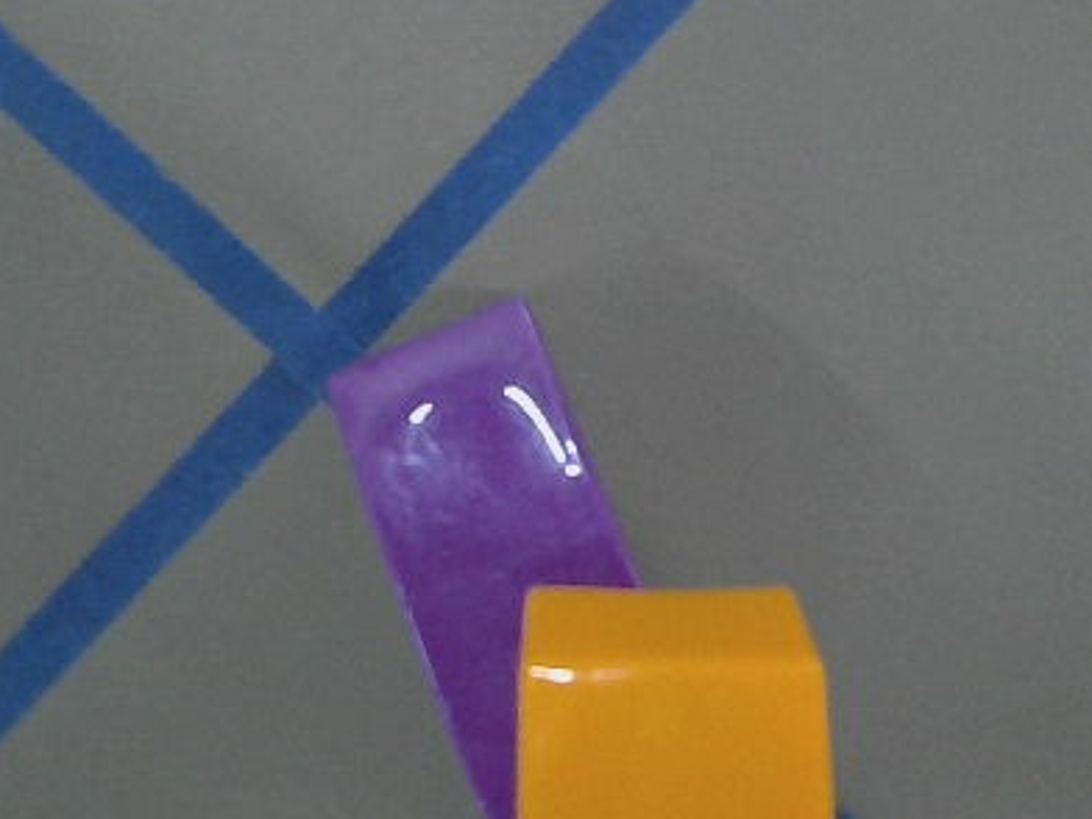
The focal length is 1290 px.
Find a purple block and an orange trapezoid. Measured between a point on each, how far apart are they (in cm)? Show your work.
Purple block: pixel (472, 494), depth: about 17.1 cm
Orange trapezoid: pixel (672, 759), depth: about 13.9 cm
Gap across the image: about 3.3 cm
Depth gap = 17.1 - 13.9 = 3.2 cm
Straight-line distance = sqrt(gap across the image^2 + depth gap^2) = sqrt(3.3^2 + 3.2^2) = 4.6 cm
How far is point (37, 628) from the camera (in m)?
0.21
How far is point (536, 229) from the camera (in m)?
0.20
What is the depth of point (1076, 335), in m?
0.20
